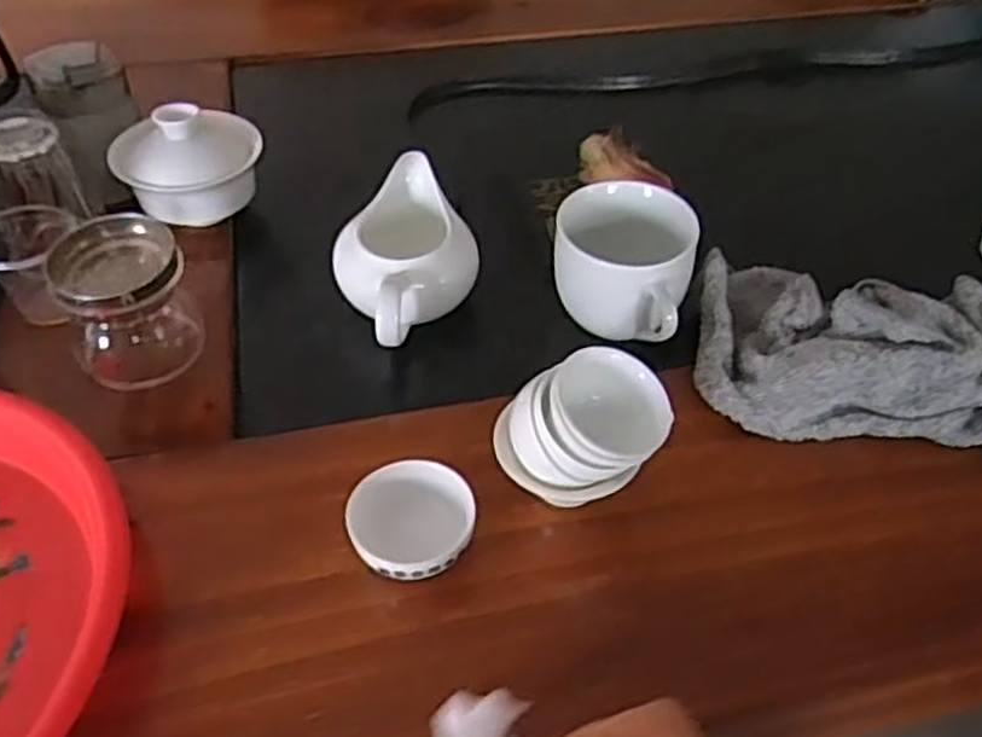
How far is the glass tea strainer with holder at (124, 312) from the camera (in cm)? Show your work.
Endpoints: (94, 218), (163, 384)
True size ≈ 9.2 cm
Size in the image = √((163 − 94)² + (384 − 218)²) = 180 px
Focal length ≈ 880 px
Distance = focal length × true size / size in the image = 880 × 9.2 / 180 = 45.0 cm
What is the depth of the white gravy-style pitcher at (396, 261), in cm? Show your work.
Endpoints: (387, 172), (469, 295)
True size ≈ 8.3 cm
Size in the image = √((469 − 387)² + (295 − 172)²) = 148 px
Distance = focal length × true size / size in the image = 880 × 8.3 / 148 = 49.4 cm
